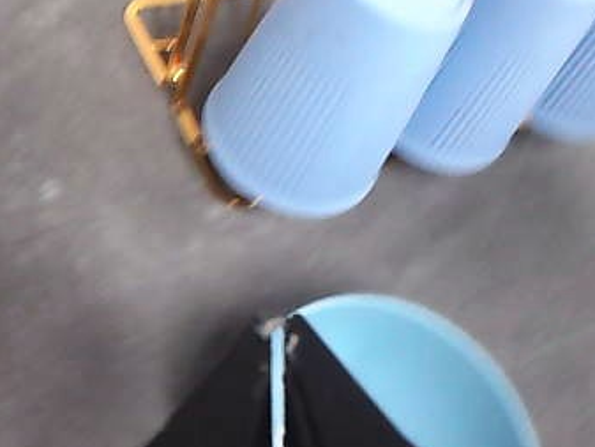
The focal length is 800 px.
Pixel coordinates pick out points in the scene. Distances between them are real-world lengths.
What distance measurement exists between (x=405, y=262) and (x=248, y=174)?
0.111 meters

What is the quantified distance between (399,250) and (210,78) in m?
0.132

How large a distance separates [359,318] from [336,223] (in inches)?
3.40

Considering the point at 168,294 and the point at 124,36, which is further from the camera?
the point at 124,36

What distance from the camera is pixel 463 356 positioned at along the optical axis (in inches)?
12.84

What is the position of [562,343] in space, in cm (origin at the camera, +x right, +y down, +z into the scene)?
(13.2, 5.9, 41.3)

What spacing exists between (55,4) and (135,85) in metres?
0.062

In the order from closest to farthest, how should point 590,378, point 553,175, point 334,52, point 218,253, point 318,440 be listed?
point 318,440 < point 334,52 < point 218,253 < point 590,378 < point 553,175

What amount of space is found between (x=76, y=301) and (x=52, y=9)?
0.526 feet

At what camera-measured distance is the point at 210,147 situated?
34.5cm

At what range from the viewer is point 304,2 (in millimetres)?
281

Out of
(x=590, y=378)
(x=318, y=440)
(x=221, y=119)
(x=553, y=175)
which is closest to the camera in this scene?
(x=318, y=440)

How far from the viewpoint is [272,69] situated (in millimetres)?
302

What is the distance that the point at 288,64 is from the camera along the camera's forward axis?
29.5 cm

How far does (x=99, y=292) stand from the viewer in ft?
1.143

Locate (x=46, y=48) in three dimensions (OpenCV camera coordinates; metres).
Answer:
(-0.126, -0.088, 0.394)

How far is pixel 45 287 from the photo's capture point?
0.342 meters

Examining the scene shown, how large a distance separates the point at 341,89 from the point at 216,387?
0.669 ft

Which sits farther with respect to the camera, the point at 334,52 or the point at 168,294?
the point at 168,294

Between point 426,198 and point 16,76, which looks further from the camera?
point 426,198

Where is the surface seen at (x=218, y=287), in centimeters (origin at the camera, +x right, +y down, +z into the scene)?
(-3.6, 2.9, 36.7)

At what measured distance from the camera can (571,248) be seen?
44.4cm

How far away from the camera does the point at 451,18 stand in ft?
0.903
